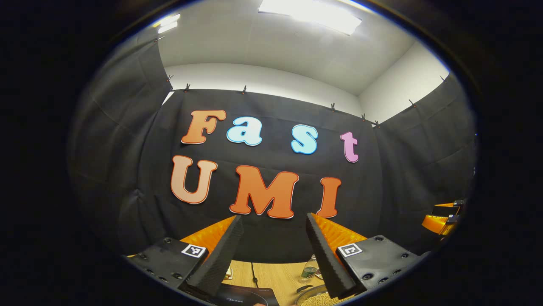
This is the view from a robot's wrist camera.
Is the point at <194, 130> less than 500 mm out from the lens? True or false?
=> False
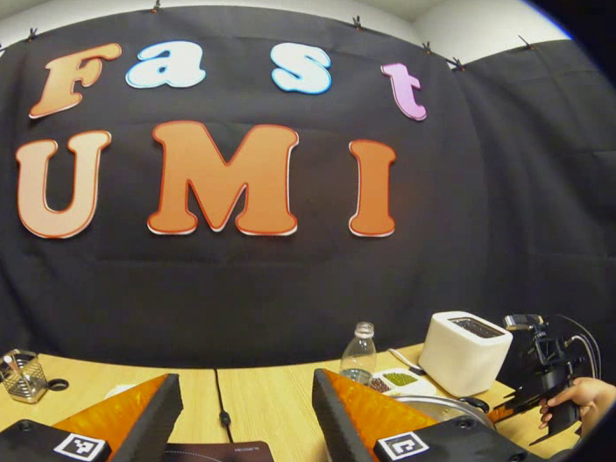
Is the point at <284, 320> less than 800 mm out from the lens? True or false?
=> True
